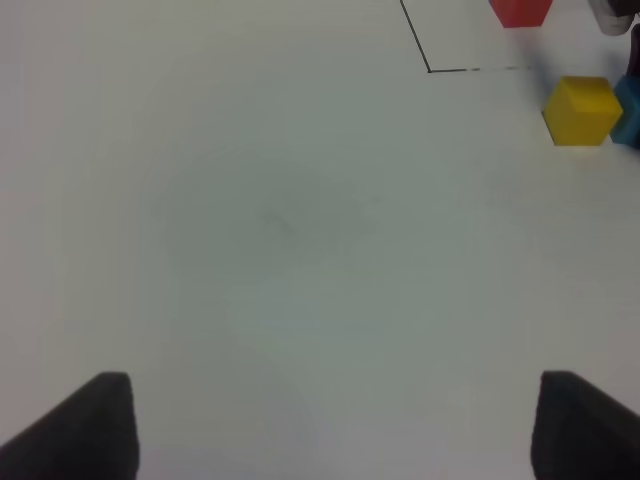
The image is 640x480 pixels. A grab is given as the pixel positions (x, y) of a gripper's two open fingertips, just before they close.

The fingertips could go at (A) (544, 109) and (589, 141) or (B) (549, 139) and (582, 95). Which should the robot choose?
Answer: B

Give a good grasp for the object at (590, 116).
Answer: [[528, 98], [608, 153]]

